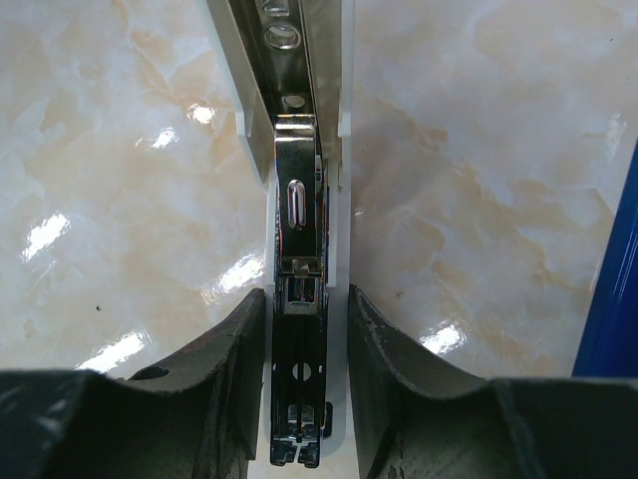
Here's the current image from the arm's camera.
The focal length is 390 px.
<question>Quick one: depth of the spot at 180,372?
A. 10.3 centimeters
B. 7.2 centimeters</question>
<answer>B.</answer>
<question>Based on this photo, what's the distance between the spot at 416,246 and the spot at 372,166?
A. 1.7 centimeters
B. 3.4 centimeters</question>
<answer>B.</answer>
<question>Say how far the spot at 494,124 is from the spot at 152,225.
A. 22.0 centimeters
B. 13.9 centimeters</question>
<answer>B.</answer>
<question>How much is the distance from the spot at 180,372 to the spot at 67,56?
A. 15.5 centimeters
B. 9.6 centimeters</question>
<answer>A.</answer>
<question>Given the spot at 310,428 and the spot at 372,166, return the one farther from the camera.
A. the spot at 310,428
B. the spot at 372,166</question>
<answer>B.</answer>
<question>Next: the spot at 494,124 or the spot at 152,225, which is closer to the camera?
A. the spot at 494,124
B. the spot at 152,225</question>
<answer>A.</answer>
